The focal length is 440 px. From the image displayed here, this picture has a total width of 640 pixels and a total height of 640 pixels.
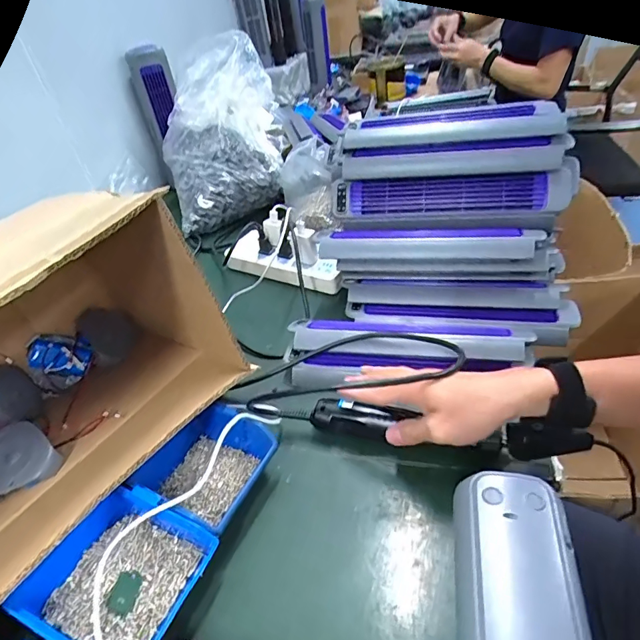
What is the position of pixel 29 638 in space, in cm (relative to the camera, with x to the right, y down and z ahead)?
(-21.3, 23.4, 32.6)

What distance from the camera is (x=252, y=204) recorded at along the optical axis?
3.004ft

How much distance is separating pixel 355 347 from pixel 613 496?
0.431 m

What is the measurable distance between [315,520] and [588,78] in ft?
5.454

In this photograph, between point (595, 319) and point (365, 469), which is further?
point (595, 319)

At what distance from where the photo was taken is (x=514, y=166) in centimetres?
55.8

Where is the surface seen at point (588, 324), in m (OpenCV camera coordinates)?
(0.648, 0.010, 1.069)

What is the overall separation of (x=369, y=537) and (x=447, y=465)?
110 mm

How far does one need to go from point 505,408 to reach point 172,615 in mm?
326

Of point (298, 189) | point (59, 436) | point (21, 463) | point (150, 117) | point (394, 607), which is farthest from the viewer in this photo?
point (150, 117)

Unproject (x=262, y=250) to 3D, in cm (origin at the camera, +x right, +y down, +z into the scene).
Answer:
(-10.1, -12.2, 78.0)

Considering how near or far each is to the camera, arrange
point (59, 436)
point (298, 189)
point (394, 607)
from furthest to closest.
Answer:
point (298, 189), point (59, 436), point (394, 607)

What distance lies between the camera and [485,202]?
22.73 inches

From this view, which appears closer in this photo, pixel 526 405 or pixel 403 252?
pixel 526 405

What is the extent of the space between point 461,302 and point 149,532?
0.468 metres

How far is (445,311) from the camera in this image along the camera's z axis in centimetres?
60.7

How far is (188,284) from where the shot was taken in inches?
17.70

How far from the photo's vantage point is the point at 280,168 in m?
0.880

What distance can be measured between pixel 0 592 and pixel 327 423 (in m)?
0.309

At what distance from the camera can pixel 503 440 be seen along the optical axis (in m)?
0.453

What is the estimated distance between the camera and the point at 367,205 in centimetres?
60.9

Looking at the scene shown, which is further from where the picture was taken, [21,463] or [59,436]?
[59,436]

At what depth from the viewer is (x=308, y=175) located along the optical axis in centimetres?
91.8
